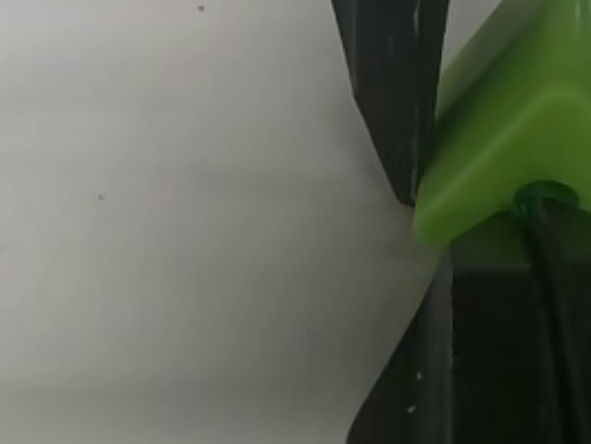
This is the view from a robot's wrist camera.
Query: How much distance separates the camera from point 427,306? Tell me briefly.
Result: That's 7.7 centimetres.
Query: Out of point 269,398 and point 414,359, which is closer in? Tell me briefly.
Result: Point 414,359 is the nearer one.
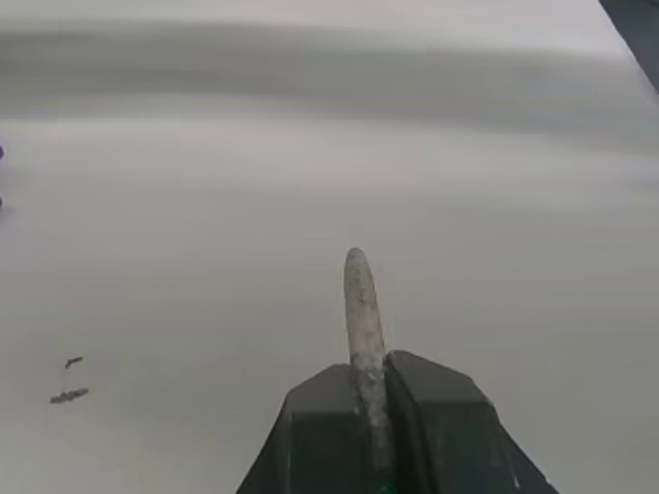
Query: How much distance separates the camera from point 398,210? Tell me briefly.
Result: That's 20.8 centimetres.
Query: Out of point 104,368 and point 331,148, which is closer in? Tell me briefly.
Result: Point 104,368 is the nearer one.
